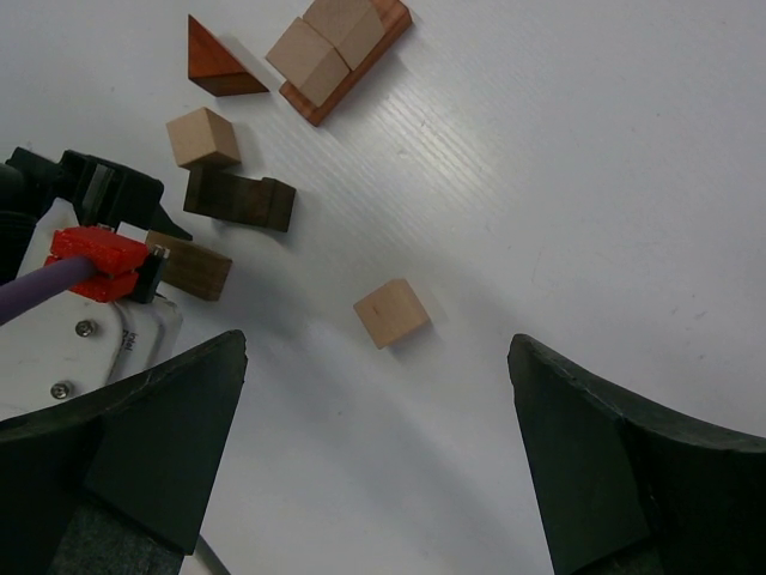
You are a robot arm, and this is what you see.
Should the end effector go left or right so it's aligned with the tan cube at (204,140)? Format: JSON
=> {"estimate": "left"}
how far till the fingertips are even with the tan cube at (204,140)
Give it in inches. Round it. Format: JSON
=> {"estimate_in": 7}
